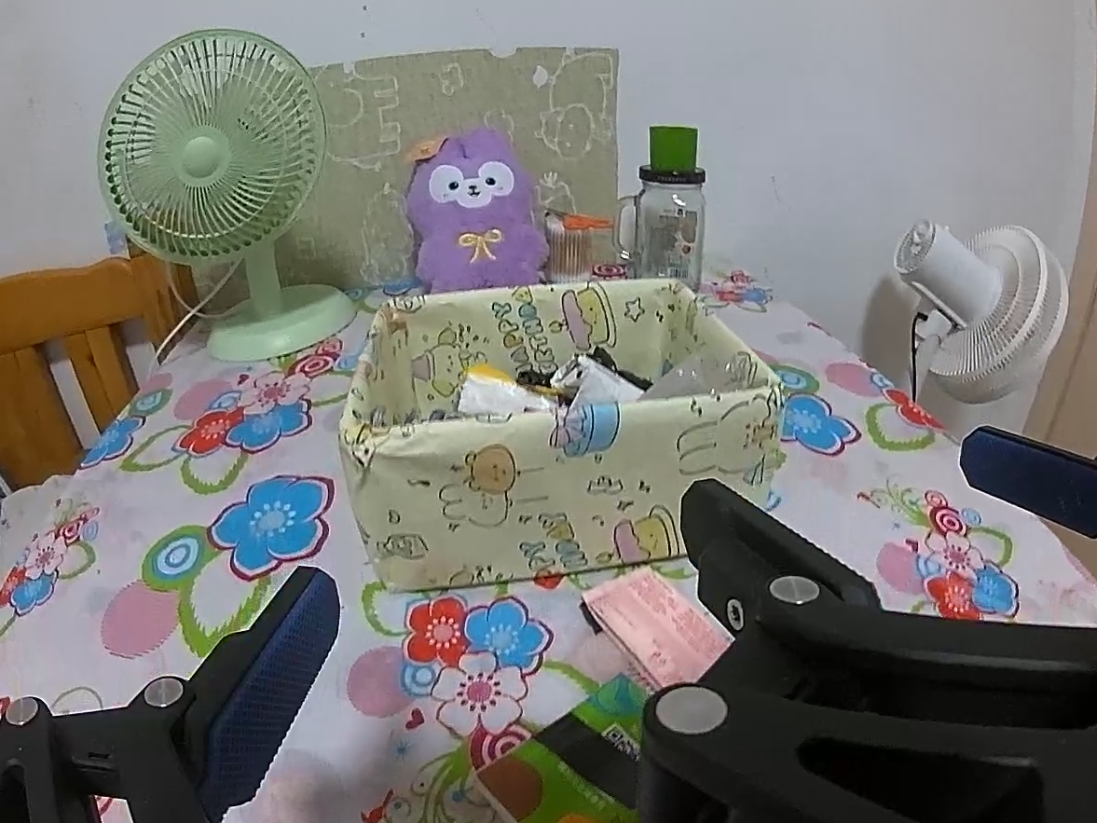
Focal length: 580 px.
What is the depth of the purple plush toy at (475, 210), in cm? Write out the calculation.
Actual size ~ 13.2 cm
Edge pixels: (410, 221), (533, 201)
Apparent size = sqrt((533 - 410)**2 + (221 - 201)**2) = 125 px
Distance = focal length * actual size / apparent size = 580 * 13.2 / 125 = 61.2 cm
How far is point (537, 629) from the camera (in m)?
0.25
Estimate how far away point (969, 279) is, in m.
0.63
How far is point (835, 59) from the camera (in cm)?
62.5
